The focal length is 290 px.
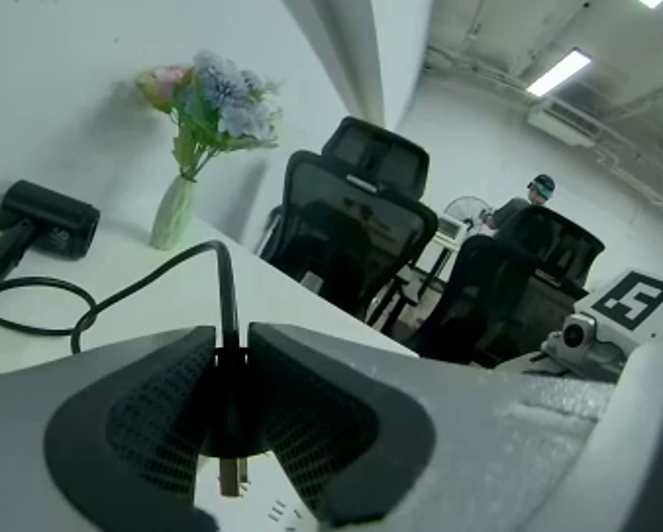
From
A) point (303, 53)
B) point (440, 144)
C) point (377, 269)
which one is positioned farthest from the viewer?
point (440, 144)

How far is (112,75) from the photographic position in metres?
0.284

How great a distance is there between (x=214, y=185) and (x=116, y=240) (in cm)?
40.4

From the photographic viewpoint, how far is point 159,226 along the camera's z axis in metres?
0.411

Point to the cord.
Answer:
(222, 295)

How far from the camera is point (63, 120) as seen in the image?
10.04 inches

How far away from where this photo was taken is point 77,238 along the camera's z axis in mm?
272

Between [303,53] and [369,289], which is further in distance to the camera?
[369,289]

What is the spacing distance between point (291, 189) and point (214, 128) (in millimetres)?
698

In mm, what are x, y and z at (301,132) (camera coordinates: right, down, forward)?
(-106, -543, 1145)

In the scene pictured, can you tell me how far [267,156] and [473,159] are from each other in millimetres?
4349

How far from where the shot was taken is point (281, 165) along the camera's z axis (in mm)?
1134

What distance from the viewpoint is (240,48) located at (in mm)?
512

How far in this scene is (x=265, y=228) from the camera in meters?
1.354

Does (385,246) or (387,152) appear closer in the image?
(387,152)

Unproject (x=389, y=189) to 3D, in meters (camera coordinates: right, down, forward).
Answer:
(0.181, -0.223, 0.908)

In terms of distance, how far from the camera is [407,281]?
4.432 feet

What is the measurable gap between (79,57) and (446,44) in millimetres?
4652
